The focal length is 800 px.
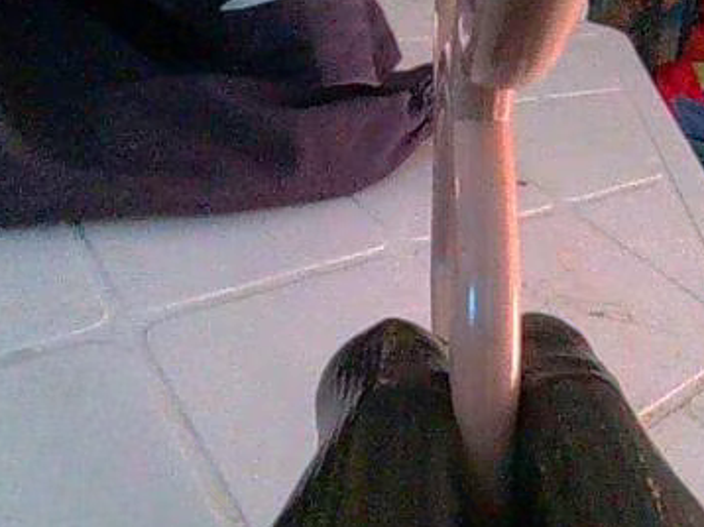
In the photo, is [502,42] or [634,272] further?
[634,272]

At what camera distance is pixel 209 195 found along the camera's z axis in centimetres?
27.6

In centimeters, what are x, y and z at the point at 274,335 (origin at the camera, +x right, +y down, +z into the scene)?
(-2.2, 2.0, 22.7)

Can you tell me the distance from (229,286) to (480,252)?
0.566 ft

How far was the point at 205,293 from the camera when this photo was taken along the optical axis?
0.237m

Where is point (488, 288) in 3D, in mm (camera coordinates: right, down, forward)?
(13, 2, 77)

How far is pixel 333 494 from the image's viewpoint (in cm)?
6.4

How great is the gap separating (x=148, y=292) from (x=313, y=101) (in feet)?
0.398

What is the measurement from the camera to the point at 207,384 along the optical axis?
0.667 feet

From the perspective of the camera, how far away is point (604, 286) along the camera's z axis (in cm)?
29.3

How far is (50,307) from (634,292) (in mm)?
201

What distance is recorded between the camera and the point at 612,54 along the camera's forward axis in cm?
67.0

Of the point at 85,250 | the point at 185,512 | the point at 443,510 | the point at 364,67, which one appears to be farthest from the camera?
the point at 364,67

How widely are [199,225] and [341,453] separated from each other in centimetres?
21.4

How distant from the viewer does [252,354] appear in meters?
0.217

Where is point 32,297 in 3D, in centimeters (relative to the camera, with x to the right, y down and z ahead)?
(-8.6, 0.9, 22.0)

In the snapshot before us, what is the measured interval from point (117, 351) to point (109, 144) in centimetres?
8.9

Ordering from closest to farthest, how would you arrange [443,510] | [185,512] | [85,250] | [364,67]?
[443,510]
[185,512]
[85,250]
[364,67]

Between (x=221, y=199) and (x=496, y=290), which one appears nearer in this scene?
(x=496, y=290)

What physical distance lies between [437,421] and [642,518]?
19 millimetres

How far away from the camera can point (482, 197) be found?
8.1cm

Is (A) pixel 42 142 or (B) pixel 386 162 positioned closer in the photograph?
(A) pixel 42 142

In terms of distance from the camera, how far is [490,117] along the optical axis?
0.083 m
